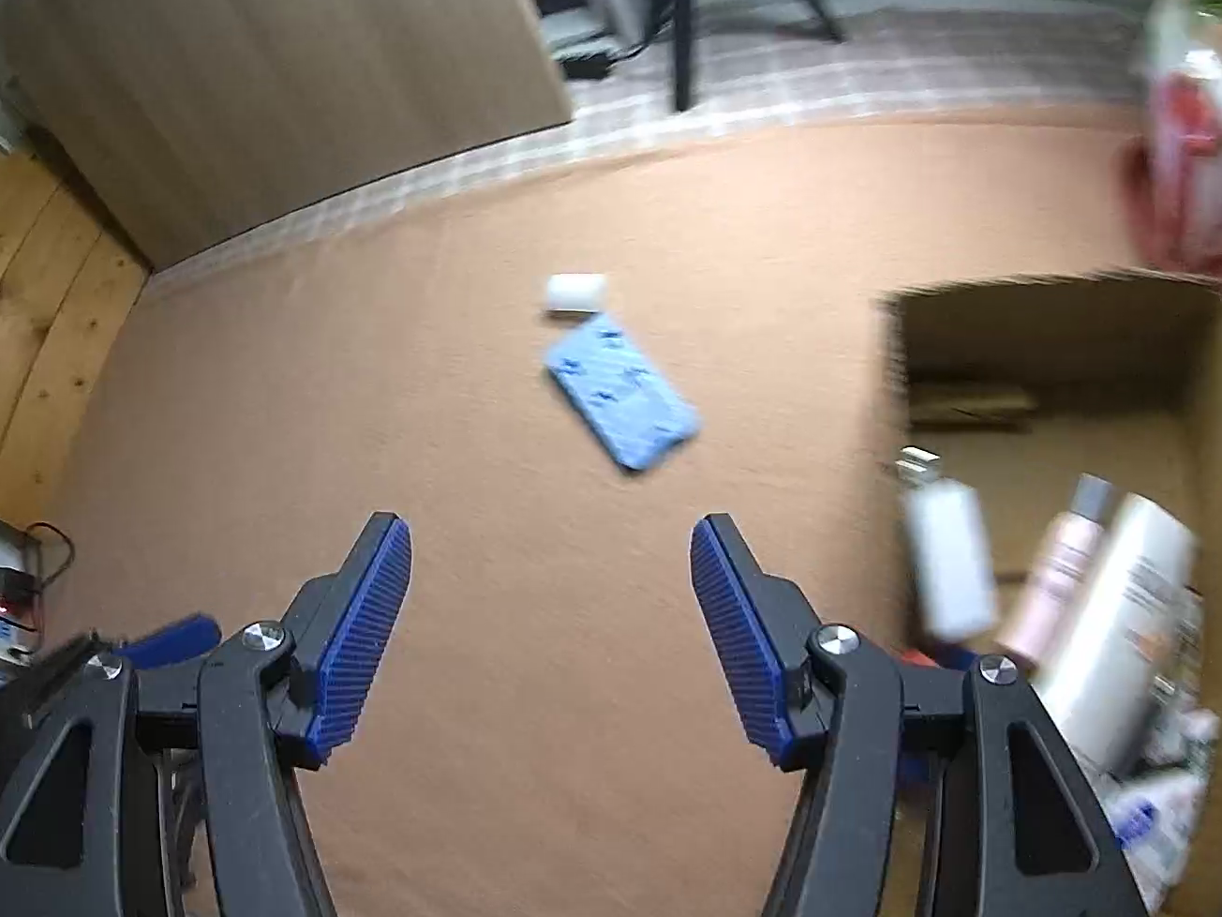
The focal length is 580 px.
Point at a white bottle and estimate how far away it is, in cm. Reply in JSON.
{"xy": [948, 568], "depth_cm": 13.8}
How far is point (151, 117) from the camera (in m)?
0.43
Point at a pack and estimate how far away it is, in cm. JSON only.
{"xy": [621, 400], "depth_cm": 25.6}
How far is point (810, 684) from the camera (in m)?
0.07
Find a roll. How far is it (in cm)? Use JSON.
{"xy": [573, 294], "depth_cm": 29.3}
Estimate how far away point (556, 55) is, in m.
0.44
